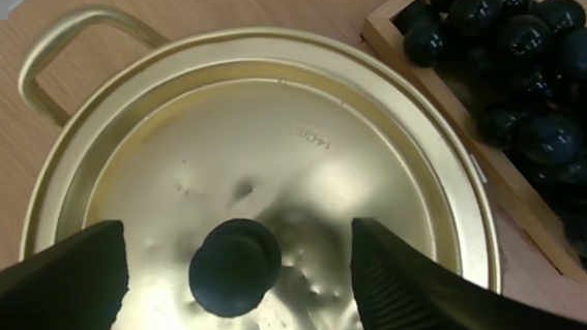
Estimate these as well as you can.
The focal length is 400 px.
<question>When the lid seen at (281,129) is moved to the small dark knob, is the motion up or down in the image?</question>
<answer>down</answer>
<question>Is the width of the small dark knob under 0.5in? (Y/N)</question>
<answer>N</answer>
